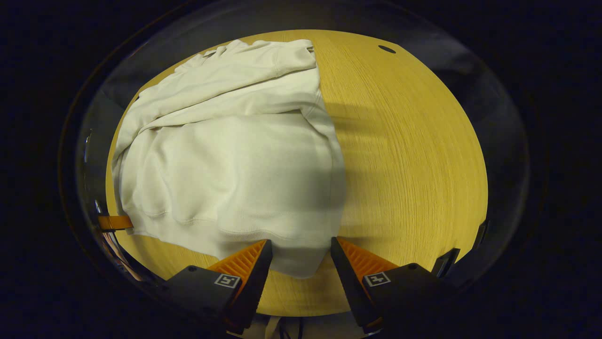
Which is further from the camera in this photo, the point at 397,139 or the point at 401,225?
the point at 397,139

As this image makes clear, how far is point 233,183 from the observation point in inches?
5.31

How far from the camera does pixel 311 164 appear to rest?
0.15 metres

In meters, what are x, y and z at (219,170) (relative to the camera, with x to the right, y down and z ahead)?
(-0.083, -0.004, 0.136)

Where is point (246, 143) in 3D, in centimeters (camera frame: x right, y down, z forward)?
(-5.6, -3.4, 14.1)

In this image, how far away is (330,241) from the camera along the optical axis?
13.2cm

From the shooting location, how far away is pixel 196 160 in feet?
0.43

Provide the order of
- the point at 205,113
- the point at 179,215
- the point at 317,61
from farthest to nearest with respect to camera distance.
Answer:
the point at 317,61, the point at 205,113, the point at 179,215

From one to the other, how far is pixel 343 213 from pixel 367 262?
65 mm

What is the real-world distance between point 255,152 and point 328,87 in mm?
145

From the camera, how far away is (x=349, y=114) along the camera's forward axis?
167mm

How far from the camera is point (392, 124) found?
164 millimetres

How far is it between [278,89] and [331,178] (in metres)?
0.14

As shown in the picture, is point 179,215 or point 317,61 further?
point 317,61

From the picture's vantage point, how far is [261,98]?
0.15 metres

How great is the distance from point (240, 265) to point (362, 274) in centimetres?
8.4

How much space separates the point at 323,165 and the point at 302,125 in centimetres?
5.3

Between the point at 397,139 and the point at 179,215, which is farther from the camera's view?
the point at 397,139

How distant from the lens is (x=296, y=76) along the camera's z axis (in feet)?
0.54

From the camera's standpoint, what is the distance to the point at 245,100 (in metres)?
0.15

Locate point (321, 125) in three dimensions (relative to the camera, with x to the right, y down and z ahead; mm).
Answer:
(20, -55, 146)

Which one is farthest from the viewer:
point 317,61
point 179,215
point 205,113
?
point 317,61

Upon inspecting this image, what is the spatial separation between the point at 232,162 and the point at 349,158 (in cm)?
12.1
